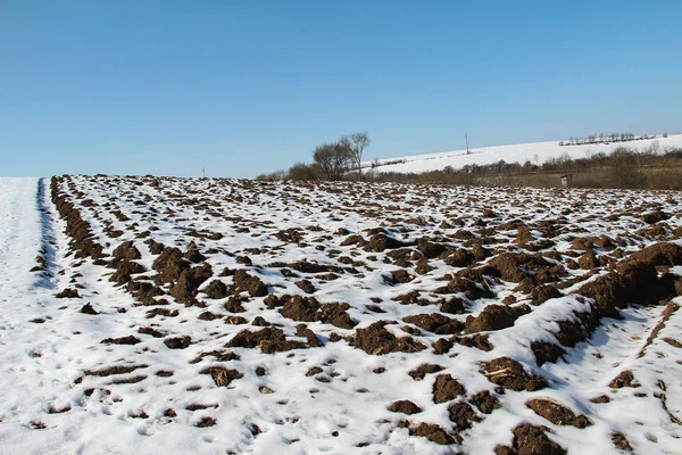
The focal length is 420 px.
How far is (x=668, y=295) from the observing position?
6.13 meters

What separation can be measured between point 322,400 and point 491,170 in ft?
170

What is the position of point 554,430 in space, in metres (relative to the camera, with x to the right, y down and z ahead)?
(1.67, 1.59, 3.30)

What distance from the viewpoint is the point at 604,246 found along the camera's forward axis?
8.69 meters

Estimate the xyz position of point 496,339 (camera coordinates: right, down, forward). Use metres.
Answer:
(1.70, 1.23, 4.61)

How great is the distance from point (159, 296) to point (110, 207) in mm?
10683

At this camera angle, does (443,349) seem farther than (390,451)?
Yes

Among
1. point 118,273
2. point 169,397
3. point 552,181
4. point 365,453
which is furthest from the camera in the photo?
point 552,181

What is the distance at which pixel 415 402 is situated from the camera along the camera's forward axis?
12.4ft

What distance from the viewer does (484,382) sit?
3889 mm

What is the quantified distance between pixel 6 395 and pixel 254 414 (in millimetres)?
2495

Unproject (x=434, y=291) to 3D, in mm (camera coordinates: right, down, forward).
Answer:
(1417, 971, 6352)

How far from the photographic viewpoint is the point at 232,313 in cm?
584

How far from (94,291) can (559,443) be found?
7.11 m

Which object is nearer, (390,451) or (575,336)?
(390,451)

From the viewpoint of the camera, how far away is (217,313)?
19.1 ft

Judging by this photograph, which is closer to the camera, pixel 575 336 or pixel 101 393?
pixel 101 393

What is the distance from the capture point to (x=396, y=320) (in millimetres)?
5359

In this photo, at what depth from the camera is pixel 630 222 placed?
11.7 meters

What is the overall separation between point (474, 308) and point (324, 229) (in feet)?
19.7

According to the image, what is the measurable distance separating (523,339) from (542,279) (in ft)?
8.60

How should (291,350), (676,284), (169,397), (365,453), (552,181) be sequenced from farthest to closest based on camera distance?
(552,181)
(676,284)
(291,350)
(169,397)
(365,453)

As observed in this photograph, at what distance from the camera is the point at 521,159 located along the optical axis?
6888 centimetres
